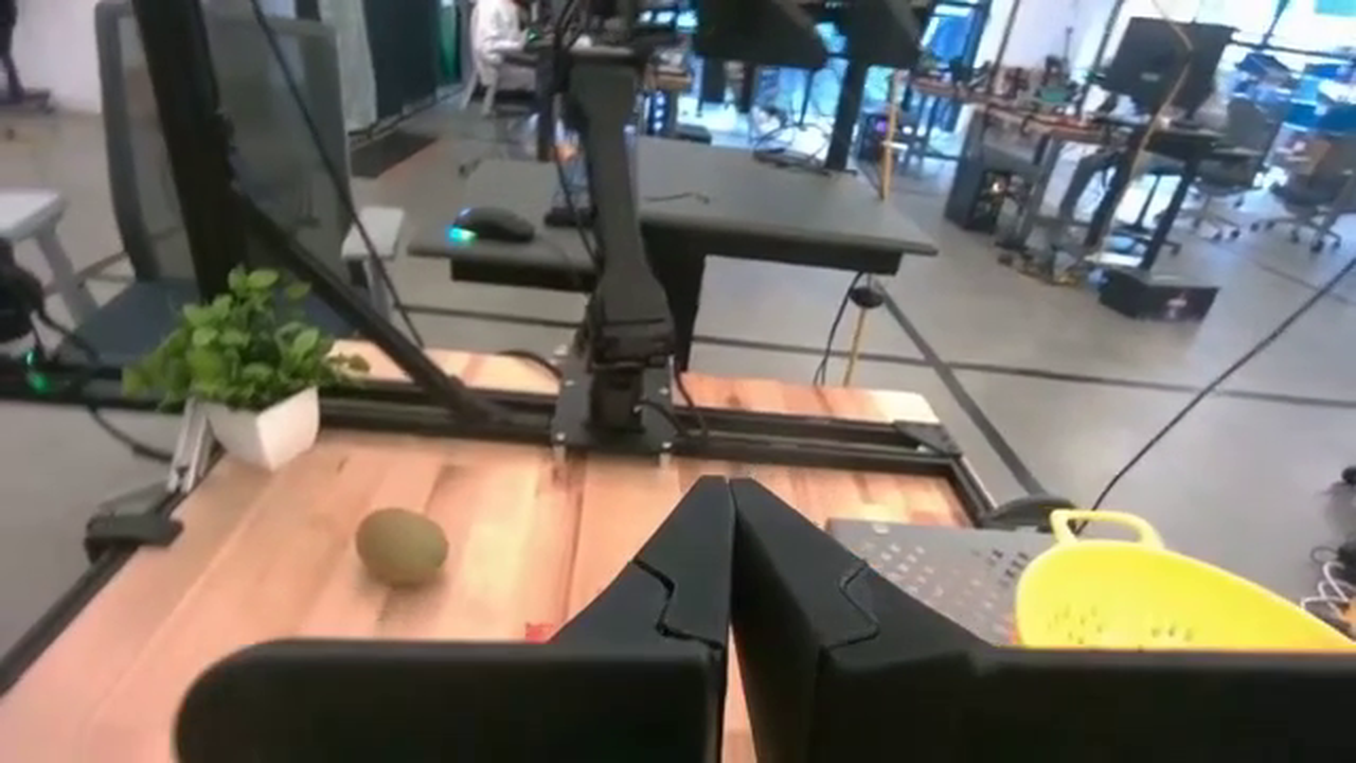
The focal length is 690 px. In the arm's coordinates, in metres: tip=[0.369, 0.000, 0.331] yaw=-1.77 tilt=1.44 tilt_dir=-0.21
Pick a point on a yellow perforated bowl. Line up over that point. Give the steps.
Yellow perforated bowl: at (1113, 594)
Where the gripper would land: below the image
Gap right in the image: about 0.217 m
Gap up in the image: about 0.154 m
Image right, in the arm's axes = (cos(yaw), sin(yaw)) = (cos(-1.77), sin(-1.77)) = (-0.198, -0.980)
Image up, in the arm's axes = (-sin(yaw), cos(yaw)) = (0.980, -0.198)
Move = gap right * image right + gap up * image up = 0.217 * (-0.198, -0.980) + 0.154 * (0.980, -0.198) = (0.108, -0.243) m
Goal = tip + move = (0.369, 0.000) + (0.108, -0.243) = (0.477, -0.243) m
Length of the move = sqrt(0.108^2 + (-0.243)^2) = 0.266 m
Lined up already (within 0.02 m)? 0.266 >= 0.02, so no
